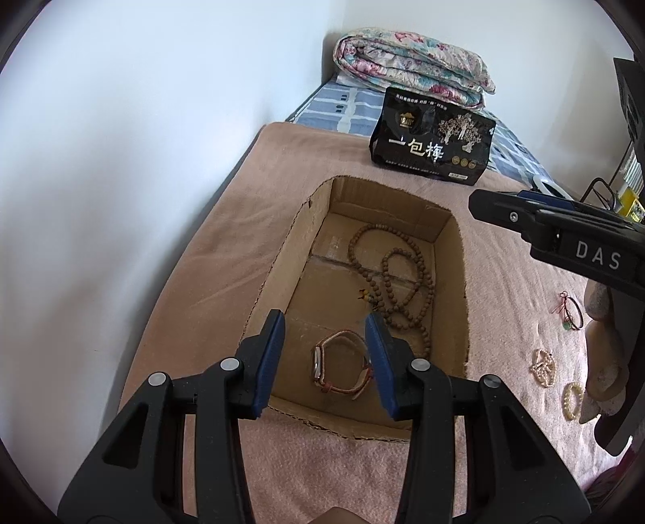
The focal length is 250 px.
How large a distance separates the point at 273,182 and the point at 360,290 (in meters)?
0.227

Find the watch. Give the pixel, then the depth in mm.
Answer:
(341, 369), 207 mm

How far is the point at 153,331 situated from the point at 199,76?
0.316 metres

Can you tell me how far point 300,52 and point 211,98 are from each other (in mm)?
469

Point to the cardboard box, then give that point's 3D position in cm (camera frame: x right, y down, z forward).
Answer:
(281, 258), at (-3.7, 0.3, 21.9)

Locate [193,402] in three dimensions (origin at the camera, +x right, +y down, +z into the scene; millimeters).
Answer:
(-44, 50, 64)

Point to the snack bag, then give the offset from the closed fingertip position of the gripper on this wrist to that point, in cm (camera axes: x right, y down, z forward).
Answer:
(433, 136), offset (19.9, -24.7, 25.1)

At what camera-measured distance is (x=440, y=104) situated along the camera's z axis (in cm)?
34.2

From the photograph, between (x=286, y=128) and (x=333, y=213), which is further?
(x=286, y=128)

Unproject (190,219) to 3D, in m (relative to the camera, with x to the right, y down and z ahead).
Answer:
(-0.187, -0.050, 0.312)

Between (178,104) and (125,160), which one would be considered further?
(178,104)

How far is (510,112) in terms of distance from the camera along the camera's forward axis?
1108 millimetres

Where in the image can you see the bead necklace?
[397, 282]

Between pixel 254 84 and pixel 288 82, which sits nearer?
pixel 254 84

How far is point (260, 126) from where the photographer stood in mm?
469

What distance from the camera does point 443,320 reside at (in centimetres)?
22.4

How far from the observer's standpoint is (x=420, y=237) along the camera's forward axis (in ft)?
1.049

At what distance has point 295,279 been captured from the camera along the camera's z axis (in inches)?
10.02

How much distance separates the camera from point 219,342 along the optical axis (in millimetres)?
218

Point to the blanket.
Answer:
(210, 282)

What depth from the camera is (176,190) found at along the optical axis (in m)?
0.270

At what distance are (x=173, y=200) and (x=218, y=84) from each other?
186mm
